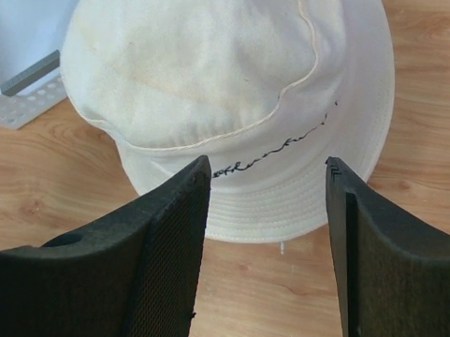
- would 10 cm of forward travel leave the gripper short of the beige hat @ 226,56
- No.
- gripper to the beige hat @ 226,56: go left or go right?
- Left.
